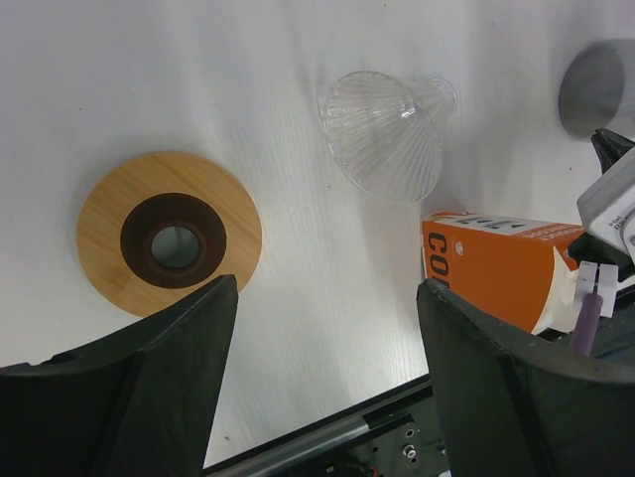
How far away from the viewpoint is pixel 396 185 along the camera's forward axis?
324 millimetres

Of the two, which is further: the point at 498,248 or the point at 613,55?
the point at 613,55

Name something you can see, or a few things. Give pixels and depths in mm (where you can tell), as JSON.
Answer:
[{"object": "dark brown ring", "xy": [169, 234]}, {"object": "clear ribbed glass dripper", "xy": [385, 134]}, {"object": "orange filter box", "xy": [496, 268], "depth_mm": 261}, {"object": "black rail", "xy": [297, 447], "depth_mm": 367}]

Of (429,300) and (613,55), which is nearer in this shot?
(429,300)

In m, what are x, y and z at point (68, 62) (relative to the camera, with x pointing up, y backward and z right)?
(0.105, -0.227, -0.150)

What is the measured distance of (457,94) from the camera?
31.8cm

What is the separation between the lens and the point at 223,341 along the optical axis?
0.435 feet

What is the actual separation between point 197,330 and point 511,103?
338mm

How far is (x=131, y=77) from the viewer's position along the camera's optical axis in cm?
23.9

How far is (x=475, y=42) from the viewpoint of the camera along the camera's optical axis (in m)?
0.310

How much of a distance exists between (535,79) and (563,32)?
45 mm

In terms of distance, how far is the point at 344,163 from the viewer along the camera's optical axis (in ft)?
0.994

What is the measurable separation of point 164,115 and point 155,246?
0.088 meters

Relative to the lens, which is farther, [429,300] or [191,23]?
[191,23]

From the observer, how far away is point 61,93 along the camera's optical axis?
0.230 m

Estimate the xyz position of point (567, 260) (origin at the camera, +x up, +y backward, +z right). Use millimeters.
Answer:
(-13, -222, 141)

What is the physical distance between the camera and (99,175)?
0.817ft

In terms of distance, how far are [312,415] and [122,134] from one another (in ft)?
0.948
